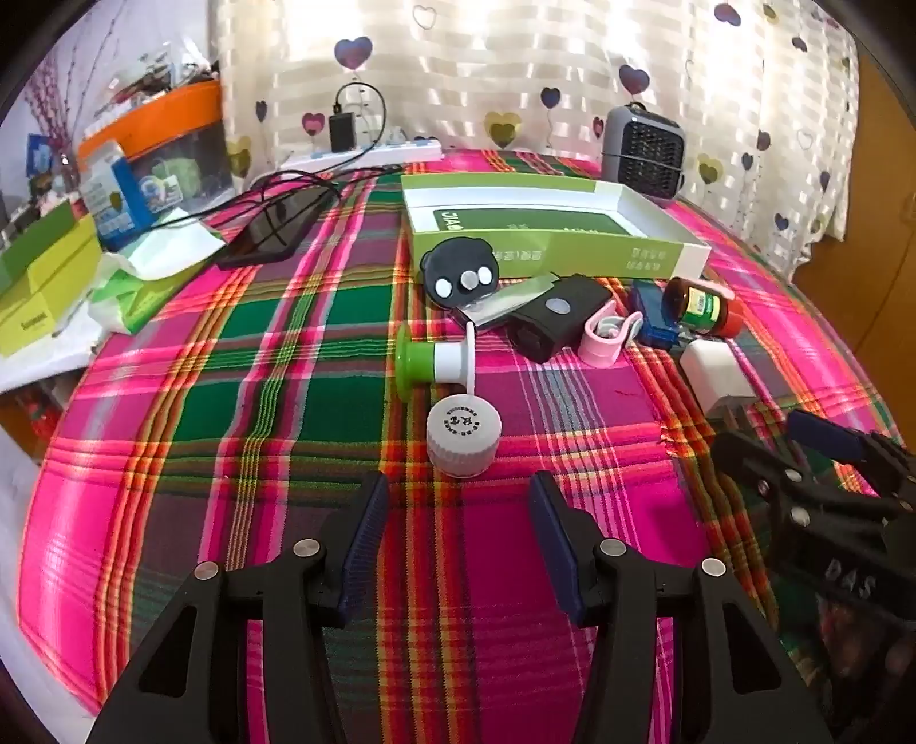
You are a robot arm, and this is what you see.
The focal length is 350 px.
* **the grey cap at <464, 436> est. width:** 2.6 centimeters
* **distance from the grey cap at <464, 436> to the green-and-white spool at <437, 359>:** 3.6 centimeters
